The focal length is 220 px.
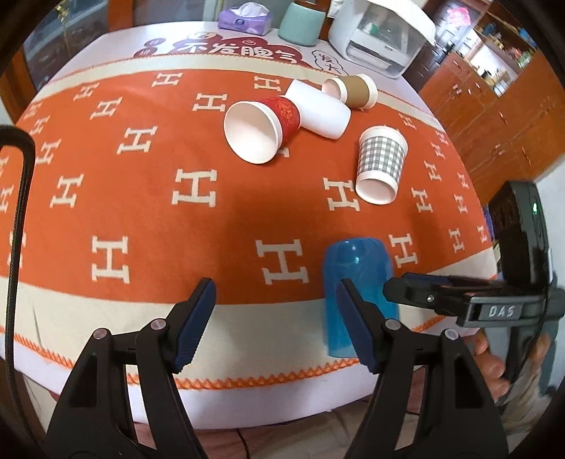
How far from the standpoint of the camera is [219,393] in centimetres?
14.7

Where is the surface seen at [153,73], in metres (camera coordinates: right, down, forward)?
(-0.230, -0.276, 0.281)

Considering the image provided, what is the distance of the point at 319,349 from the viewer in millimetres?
188

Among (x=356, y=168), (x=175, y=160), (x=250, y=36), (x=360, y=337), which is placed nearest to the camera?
(x=360, y=337)

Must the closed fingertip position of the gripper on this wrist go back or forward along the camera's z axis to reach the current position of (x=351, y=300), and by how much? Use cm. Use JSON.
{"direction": "back", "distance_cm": 2.9}

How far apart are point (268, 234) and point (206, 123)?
173 millimetres

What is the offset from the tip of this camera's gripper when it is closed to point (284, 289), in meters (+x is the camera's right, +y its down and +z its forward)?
(0.007, 0.031, 0.074)

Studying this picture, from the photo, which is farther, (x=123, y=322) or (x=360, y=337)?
(x=123, y=322)

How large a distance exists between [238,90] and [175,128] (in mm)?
132

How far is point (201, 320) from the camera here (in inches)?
3.63

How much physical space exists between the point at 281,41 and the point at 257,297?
0.63 meters

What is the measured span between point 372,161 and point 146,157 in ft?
0.91

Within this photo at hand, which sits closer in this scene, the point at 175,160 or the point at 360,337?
the point at 360,337

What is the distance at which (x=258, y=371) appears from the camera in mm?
166

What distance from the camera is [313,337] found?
19.2cm

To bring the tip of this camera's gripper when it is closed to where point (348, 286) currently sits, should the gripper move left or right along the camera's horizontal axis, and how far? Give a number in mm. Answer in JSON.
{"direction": "right", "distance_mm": 40}

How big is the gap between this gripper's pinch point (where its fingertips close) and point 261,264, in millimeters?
80

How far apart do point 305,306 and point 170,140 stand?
0.816 feet

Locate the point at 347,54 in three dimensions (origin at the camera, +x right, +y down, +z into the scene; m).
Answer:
(0.212, -0.509, 0.485)

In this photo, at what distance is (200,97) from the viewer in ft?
0.91

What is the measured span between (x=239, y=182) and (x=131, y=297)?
0.547 ft

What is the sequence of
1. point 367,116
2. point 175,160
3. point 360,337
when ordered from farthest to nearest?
point 367,116 > point 175,160 > point 360,337

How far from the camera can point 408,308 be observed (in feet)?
0.76

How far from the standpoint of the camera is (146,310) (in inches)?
6.31

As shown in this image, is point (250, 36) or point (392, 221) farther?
point (250, 36)

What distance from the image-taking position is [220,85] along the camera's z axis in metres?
0.30

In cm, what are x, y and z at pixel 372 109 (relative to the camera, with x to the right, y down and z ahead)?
(20.5, -24.4, 39.5)
